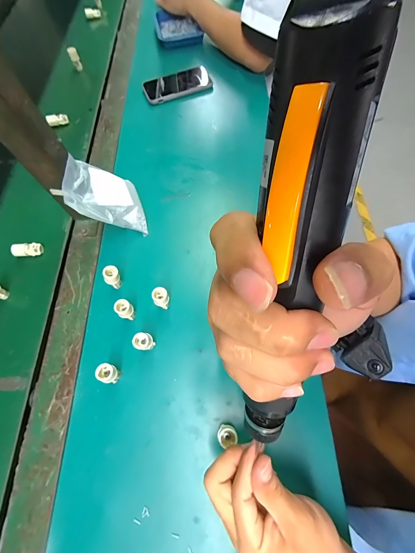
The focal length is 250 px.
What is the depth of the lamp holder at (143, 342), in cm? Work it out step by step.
Edges: (131, 342), (155, 342)
Actual size across the view ≈ 3.0 cm
Size in pixels = 155 - 131 = 24 px
Depth = focal length * actual size / size in pixels = 250 * 3.0 / 24 = 31.2 cm
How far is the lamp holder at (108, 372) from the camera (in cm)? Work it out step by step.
Edges: (94, 373), (119, 373)
Actual size across the view ≈ 3.0 cm
Size in pixels = 119 - 94 = 25 px
Depth = focal length * actual size / size in pixels = 250 * 3.0 / 25 = 30.0 cm
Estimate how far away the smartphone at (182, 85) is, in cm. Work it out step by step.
Edges: (144, 94), (209, 76)
Actual size across the view ≈ 14.9 cm
Size in pixels = sqrt((209 - 144)^2 + (94 - 76)^2) = 67 px
Depth = focal length * actual size / size in pixels = 250 * 14.9 / 67 = 55.6 cm
